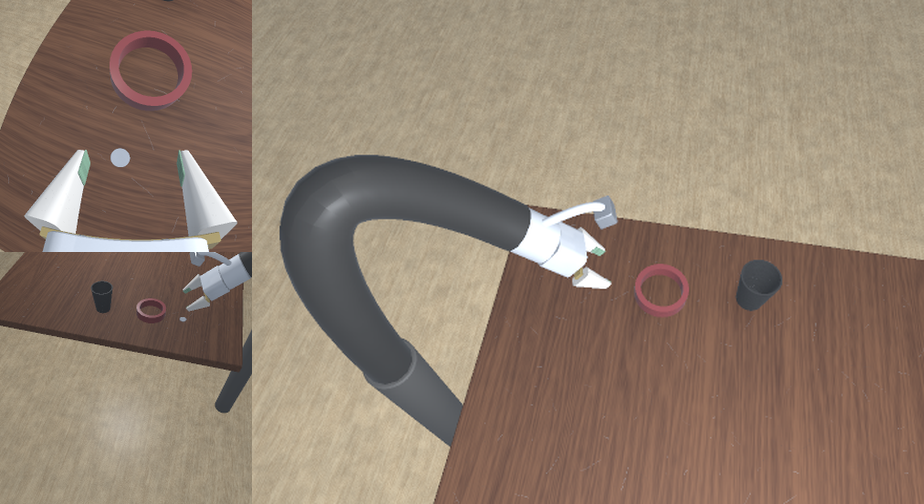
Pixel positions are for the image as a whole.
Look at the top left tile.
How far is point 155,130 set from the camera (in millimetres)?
210

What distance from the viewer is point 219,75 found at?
8.84 inches

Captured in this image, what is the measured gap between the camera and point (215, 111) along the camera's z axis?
21.7cm

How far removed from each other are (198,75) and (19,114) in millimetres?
235

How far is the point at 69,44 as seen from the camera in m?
0.221

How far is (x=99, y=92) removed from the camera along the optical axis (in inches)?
8.42

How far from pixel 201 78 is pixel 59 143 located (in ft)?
0.635

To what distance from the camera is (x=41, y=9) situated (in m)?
1.066

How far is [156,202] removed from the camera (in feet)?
0.652

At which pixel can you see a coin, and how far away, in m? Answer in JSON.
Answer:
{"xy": [120, 157], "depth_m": 0.202}

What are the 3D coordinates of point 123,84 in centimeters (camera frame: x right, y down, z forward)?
(-0.3, -4.4, 19.1)

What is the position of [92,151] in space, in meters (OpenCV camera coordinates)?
(-0.037, 0.029, 0.204)

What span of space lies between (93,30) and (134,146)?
16.1 centimetres

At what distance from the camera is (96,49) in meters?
0.222

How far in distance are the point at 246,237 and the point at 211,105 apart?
0.201m
